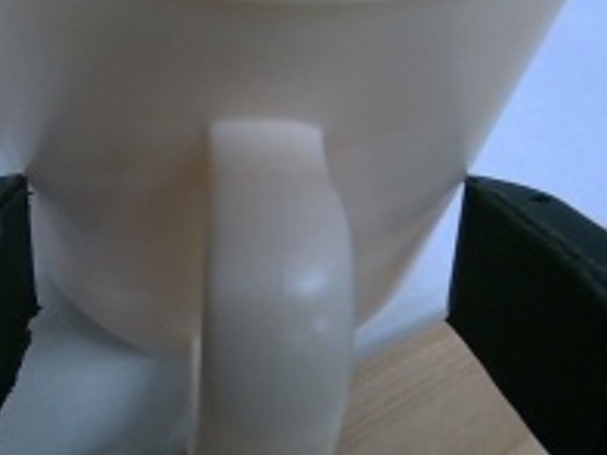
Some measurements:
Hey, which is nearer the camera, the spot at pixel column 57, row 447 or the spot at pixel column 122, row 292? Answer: the spot at pixel column 122, row 292
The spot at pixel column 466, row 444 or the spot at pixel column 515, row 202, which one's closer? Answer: the spot at pixel column 515, row 202
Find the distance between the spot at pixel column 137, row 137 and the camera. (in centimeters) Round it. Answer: 7 cm
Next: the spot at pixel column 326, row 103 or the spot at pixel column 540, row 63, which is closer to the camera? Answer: the spot at pixel column 326, row 103
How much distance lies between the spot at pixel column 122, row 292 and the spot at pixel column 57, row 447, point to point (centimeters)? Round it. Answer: 4 cm
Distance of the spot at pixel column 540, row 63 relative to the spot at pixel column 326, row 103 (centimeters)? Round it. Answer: 14 cm
